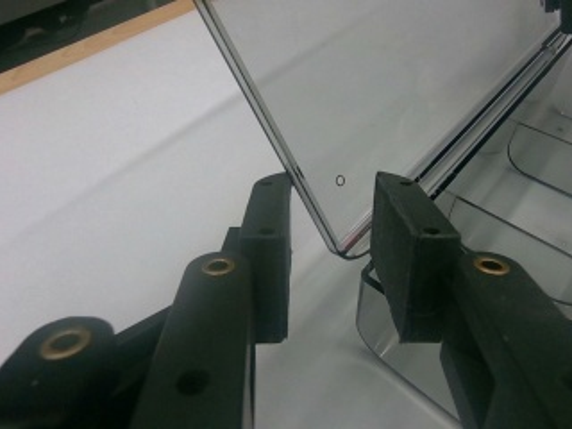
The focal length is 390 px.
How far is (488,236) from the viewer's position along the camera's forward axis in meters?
0.159

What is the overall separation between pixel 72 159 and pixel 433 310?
0.666 feet

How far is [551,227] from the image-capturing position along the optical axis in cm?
16.0

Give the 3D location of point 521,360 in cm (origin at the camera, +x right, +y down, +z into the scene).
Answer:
(3.0, 1.8, 4.7)

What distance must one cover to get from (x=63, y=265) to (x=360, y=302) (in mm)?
128

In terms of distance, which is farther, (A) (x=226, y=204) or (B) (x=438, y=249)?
(A) (x=226, y=204)

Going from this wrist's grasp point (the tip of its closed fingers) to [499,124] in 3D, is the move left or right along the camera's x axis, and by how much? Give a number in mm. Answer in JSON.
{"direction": "right", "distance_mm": 63}

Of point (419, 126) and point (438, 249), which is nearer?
point (438, 249)

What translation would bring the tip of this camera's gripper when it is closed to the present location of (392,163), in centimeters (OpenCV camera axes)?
(1.7, -1.8, 0.9)

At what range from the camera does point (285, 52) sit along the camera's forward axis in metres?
0.089

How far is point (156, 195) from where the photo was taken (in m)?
0.191

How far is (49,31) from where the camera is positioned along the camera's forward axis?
1.714 metres

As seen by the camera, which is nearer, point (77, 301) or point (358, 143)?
point (358, 143)

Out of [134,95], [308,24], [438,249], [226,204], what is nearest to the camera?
[438,249]

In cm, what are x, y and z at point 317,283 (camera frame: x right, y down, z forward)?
(1.3, 2.7, 15.4)

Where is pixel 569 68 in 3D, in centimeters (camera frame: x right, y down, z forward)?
(14.7, -7.5, 19.1)

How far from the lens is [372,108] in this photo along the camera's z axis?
0.108 m

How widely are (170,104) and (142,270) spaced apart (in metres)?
0.117

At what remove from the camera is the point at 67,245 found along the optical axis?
0.175 m

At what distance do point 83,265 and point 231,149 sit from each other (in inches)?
3.53

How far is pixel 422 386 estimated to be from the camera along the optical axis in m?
0.124

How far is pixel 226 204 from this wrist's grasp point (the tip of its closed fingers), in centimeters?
8.6

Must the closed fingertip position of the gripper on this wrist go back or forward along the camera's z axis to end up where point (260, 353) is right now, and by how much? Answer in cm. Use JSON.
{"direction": "forward", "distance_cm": 2.7}

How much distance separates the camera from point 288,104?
91 millimetres

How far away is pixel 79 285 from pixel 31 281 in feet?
0.069

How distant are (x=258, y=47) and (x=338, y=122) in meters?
0.029

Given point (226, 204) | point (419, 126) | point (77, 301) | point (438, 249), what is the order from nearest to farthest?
point (438, 249) < point (419, 126) < point (77, 301) < point (226, 204)
